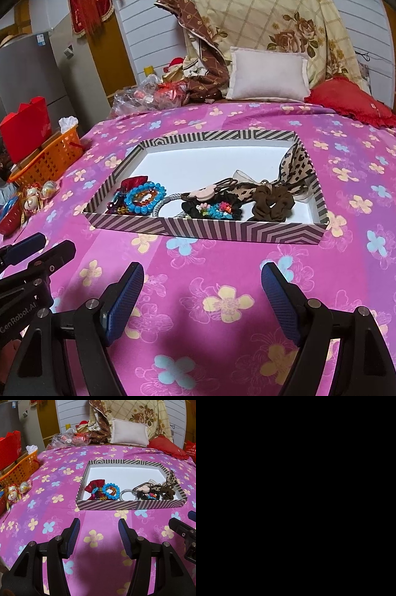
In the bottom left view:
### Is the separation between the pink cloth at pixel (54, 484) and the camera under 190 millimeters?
Nope.

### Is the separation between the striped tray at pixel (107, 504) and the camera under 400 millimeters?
Yep.

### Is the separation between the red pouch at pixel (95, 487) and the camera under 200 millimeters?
Nope.

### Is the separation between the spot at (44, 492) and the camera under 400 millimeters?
Yep.

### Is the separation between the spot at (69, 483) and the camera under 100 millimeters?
Nope.

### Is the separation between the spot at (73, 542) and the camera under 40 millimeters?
Nope.

